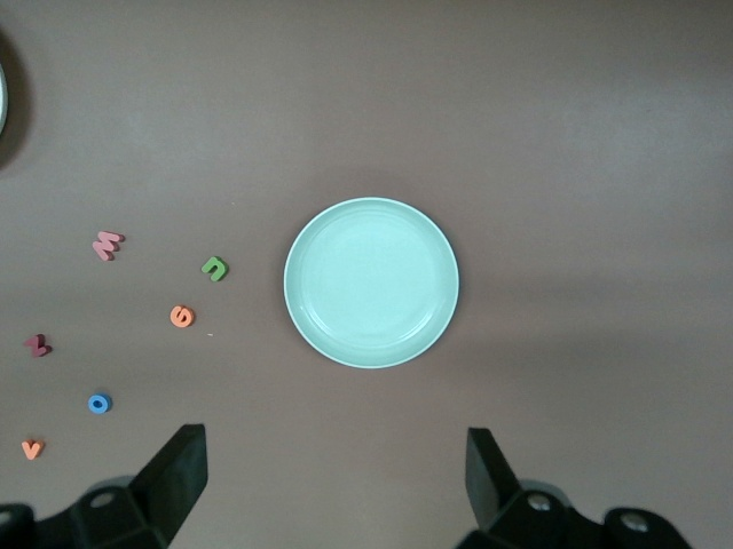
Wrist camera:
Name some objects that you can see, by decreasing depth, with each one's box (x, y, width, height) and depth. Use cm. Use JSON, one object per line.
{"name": "orange letter", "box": [170, 305, 25, 23], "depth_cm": 53.4}
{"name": "turquoise plate", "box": [284, 198, 175, 170], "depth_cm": 52.3}

